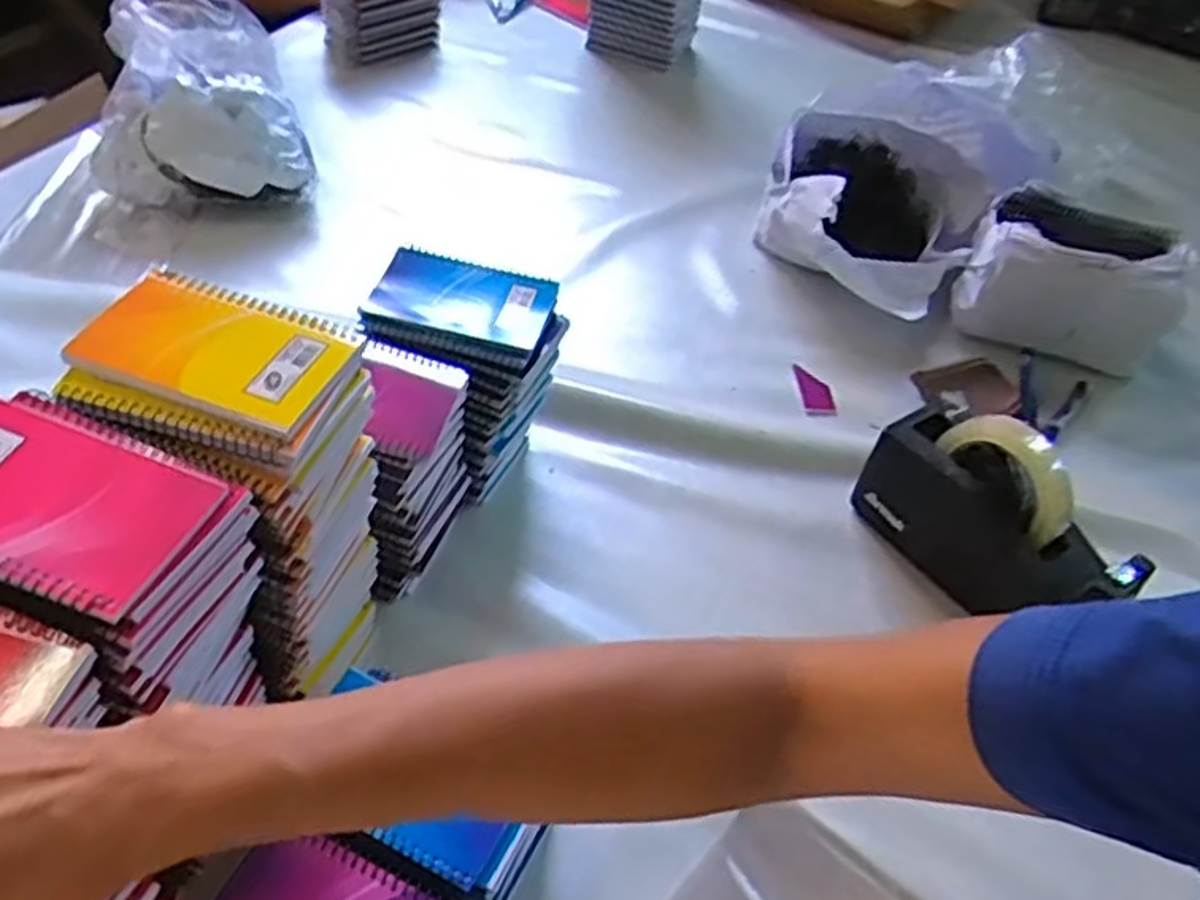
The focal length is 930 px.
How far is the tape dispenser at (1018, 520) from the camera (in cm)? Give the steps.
Opposite edges: (913, 410), (1126, 597)
Real size ≈ 21.2 cm
Apparent size = √((1126 − 913)² + (597 − 410)²) = 283 px
Depth = focal length × real size ÷ apparent size = 930 × 21.2 ÷ 283 = 69.7 cm
